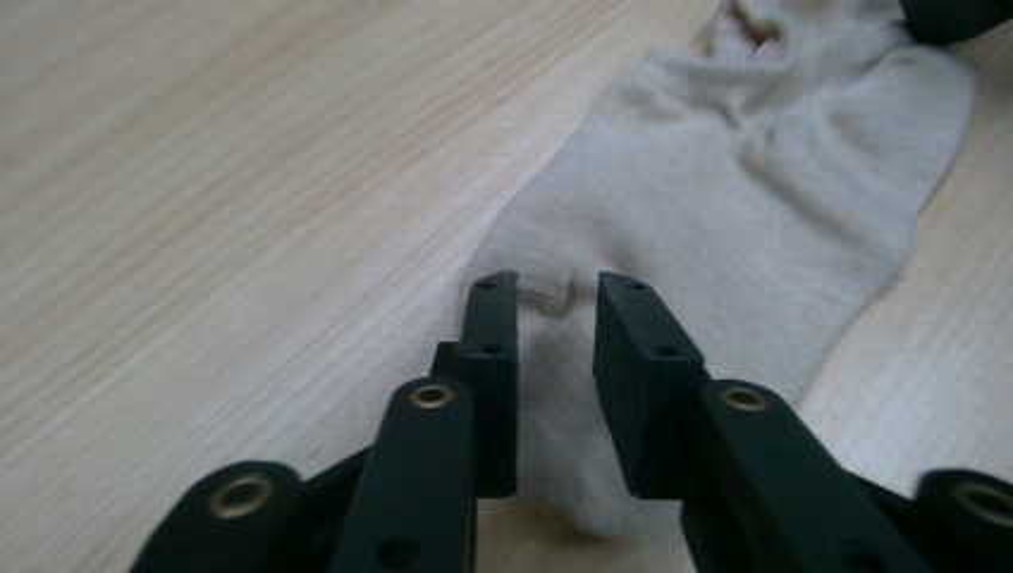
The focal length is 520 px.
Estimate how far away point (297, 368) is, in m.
0.12
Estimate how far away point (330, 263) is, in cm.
13.2
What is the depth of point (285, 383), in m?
0.12
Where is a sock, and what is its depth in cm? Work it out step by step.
Pixel: (737, 185)
Opposite edges: (576, 132), (829, 348)
Span in the image = √((829 − 576)² + (348 − 132)²) = 333 px
Real span ≈ 8.3 cm
Depth = focal length × real span / span in the image = 520 × 8.3 / 333 = 13.0 cm
